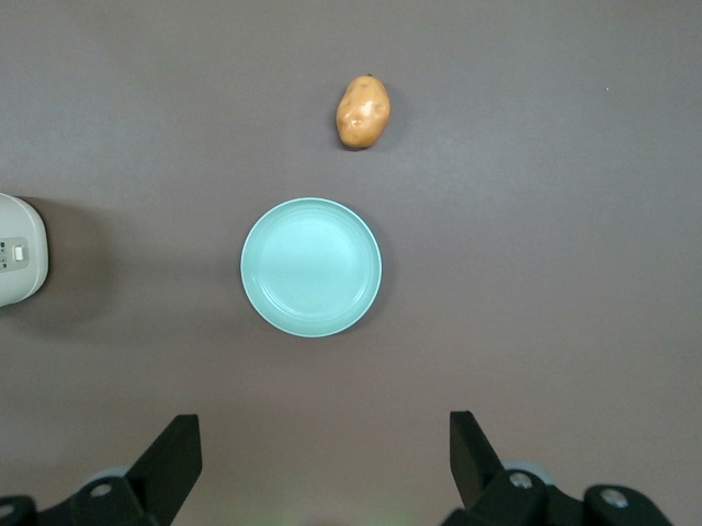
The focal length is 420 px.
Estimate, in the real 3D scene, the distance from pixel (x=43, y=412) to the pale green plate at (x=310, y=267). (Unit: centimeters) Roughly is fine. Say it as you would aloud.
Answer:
Forty-nine centimetres
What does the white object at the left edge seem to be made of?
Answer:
It seems to be made of smooth plastic.
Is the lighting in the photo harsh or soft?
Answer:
Soft, with diffuse shadows.
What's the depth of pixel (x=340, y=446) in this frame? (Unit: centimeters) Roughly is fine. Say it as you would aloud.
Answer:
Sixty-five centimetres
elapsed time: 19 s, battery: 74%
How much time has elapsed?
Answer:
19 seconds
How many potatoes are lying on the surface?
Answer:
There is one potato.
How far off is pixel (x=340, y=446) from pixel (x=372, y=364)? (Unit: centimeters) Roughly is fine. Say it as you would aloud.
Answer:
Fourteen centimetres
